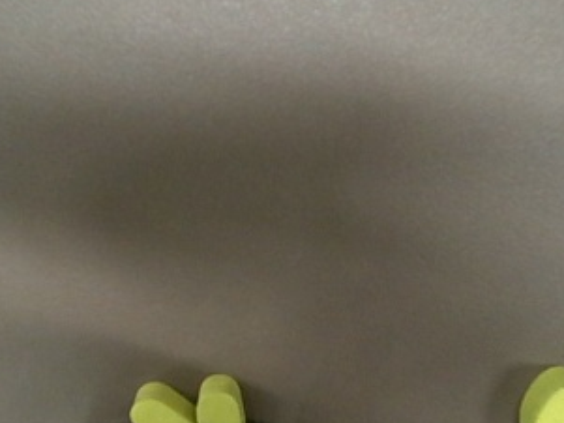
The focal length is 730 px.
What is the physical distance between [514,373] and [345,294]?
3.9 centimetres

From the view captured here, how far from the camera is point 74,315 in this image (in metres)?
0.143

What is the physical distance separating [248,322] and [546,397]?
61 mm

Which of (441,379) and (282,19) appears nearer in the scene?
(282,19)

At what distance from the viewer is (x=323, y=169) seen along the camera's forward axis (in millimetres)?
137

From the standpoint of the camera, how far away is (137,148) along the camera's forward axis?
5.31 inches

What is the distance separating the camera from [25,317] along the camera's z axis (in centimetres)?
14.3

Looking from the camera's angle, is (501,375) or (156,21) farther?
(501,375)

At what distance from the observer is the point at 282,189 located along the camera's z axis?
0.452ft

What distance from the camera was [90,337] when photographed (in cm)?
14.5

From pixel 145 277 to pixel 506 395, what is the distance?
77 millimetres

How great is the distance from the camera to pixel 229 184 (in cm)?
13.7

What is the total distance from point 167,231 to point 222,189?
0.013 meters

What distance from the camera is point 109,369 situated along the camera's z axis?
0.482 ft

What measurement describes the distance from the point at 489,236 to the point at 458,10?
0.043 metres

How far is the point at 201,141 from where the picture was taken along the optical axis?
13.5cm

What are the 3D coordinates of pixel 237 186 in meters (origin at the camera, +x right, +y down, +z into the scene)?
(-0.009, -0.005, 0.137)

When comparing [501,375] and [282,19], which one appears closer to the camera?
[282,19]

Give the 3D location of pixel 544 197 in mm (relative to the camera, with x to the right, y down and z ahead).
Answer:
(49, -3, 140)

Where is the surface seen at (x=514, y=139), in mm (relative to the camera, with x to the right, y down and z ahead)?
(43, -13, 136)
